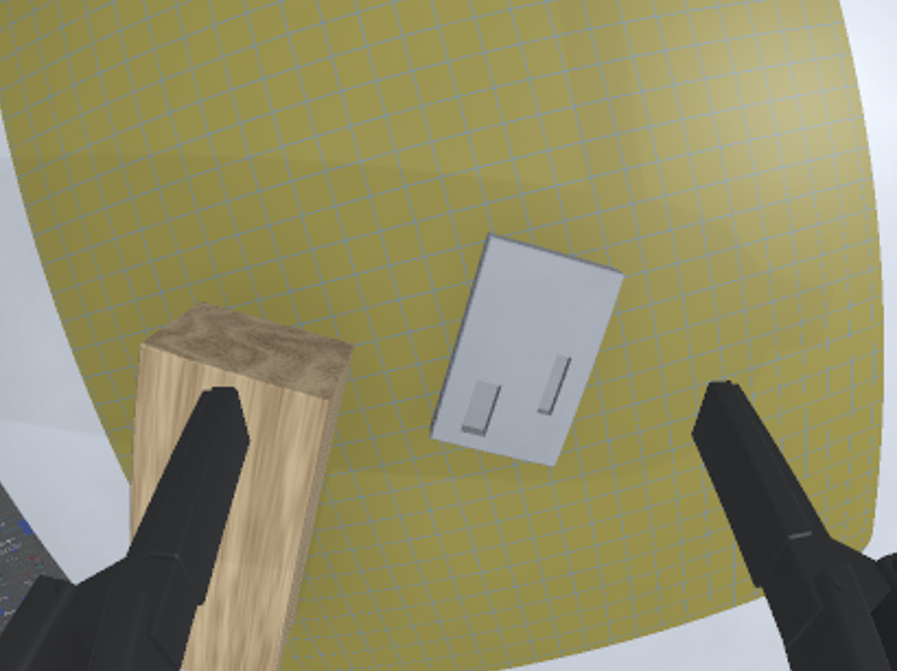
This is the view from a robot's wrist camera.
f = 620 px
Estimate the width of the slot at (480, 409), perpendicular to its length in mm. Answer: 7 mm
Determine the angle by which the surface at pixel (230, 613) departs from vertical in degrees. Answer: 90°
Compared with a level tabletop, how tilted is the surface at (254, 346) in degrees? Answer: 90°
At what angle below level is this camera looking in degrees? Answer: 72°
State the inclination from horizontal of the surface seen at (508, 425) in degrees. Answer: 0°
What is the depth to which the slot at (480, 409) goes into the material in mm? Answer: 5 mm
